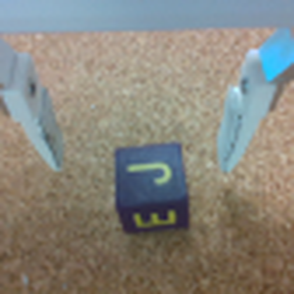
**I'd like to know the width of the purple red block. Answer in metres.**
0.035

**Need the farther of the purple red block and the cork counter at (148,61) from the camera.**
cork counter

